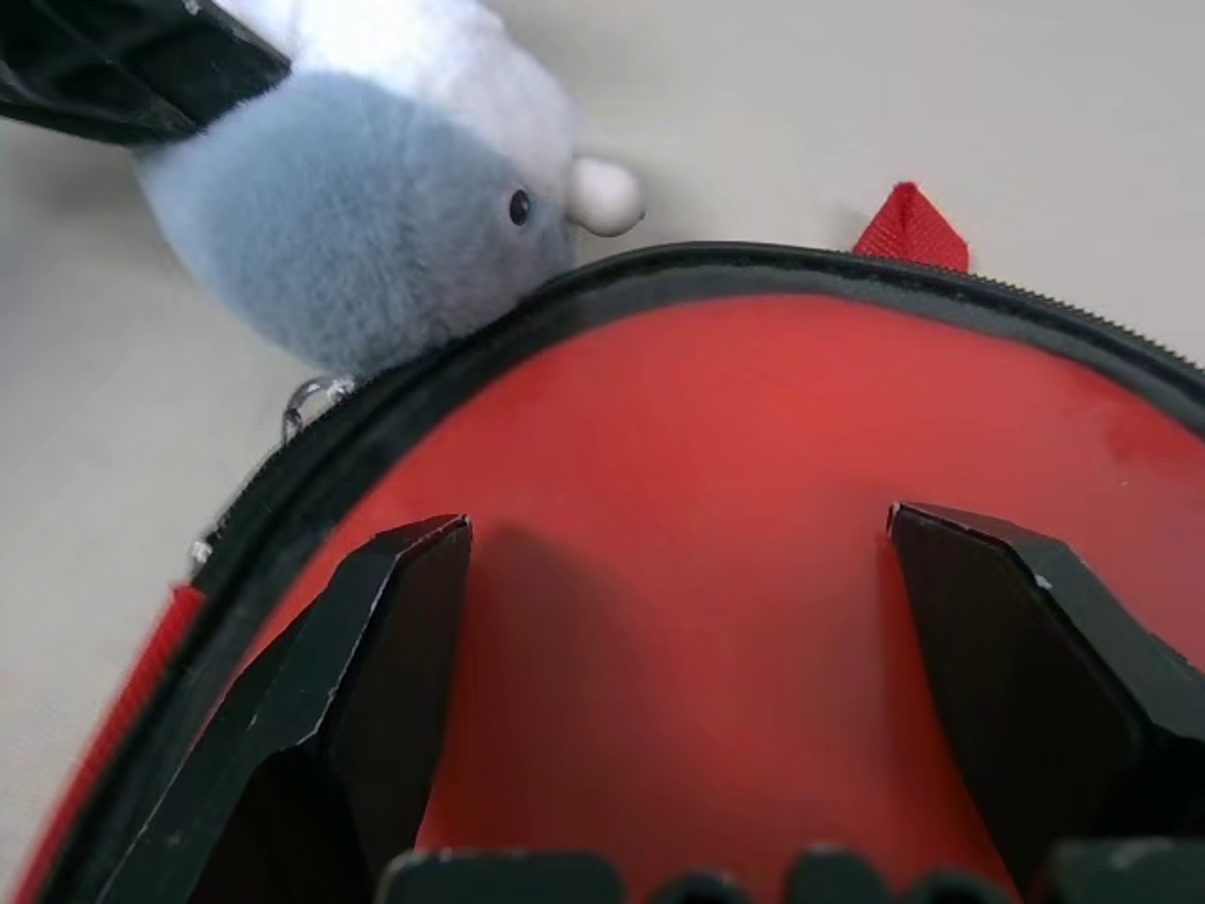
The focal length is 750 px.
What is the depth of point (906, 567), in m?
0.101
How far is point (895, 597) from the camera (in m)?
0.102
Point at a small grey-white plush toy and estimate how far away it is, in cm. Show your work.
Position in the image: (379, 206)
Edges: (213, 289), (514, 44)
Size in pixels = √((514 − 213)² + (289 − 44)²) = 388 px
Real size ≈ 6.4 cm
Distance from the camera = focal length × real size ÷ size in pixels = 750 × 6.4 ÷ 388 = 12.4 cm
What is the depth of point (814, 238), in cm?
16.7
